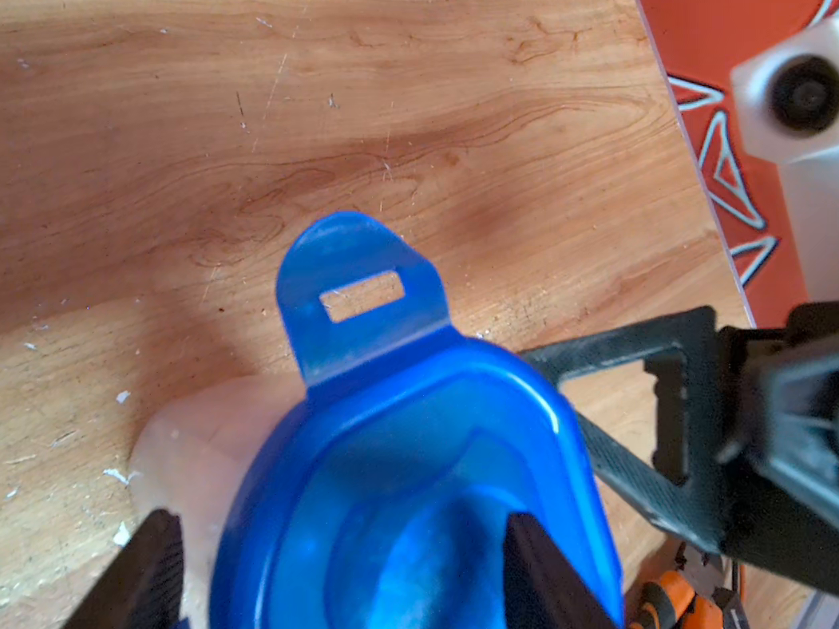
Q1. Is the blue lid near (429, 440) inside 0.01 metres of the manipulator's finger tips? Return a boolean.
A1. False

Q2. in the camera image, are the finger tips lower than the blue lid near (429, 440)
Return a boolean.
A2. True

